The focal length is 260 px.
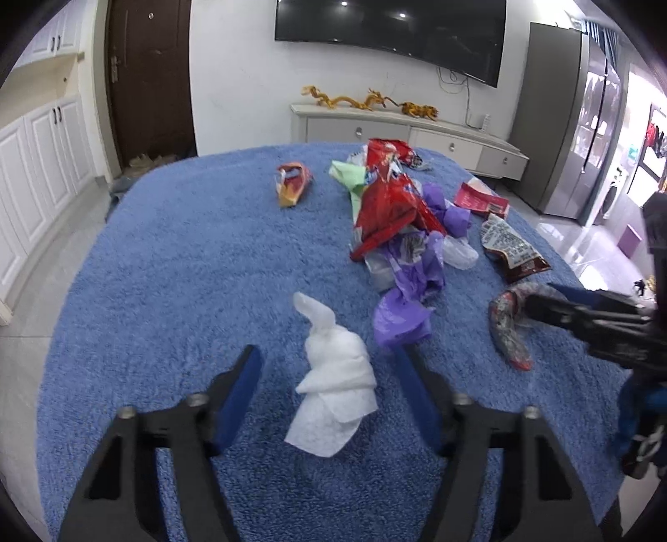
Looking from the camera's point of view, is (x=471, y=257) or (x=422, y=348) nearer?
(x=422, y=348)

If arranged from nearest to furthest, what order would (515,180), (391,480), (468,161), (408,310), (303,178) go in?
(391,480) → (408,310) → (303,178) → (468,161) → (515,180)

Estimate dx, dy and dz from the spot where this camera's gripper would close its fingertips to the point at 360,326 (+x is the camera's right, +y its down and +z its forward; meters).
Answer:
(0.020, -0.006, 0.030)

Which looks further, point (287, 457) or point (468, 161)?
point (468, 161)

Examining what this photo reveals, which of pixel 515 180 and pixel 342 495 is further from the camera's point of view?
pixel 515 180

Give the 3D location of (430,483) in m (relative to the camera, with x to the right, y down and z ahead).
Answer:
(0.052, 0.103, 0.093)

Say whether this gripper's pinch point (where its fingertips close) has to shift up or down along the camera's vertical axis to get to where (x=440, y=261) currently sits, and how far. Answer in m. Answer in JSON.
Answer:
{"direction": "up", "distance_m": 0.047}

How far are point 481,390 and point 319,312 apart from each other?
0.371ft

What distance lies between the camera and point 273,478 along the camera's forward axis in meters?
0.094

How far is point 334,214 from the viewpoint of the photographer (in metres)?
0.248

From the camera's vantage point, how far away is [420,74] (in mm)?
1167

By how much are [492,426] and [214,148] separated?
1.695 metres

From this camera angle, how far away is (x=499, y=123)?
1.471 metres

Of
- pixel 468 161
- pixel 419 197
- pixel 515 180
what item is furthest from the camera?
pixel 515 180

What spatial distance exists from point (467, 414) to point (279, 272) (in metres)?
0.155

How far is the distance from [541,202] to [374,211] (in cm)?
216.5

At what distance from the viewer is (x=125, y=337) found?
0.443ft

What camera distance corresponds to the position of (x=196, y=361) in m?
0.133

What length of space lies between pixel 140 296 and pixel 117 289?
0.032 m

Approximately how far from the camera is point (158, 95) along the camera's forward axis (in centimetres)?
126.3

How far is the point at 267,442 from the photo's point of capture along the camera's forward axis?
10.7 cm

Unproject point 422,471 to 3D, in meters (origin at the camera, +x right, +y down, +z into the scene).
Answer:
(0.047, 0.097, 0.098)

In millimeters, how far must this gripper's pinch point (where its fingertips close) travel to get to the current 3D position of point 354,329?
32

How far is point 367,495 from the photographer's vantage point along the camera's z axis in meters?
0.090

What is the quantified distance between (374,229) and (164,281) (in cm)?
16.4

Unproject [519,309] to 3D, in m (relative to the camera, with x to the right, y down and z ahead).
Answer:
(0.141, 0.021, 0.152)

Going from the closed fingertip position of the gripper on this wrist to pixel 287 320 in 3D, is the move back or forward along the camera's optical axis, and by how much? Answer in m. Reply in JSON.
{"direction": "forward", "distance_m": 0.030}
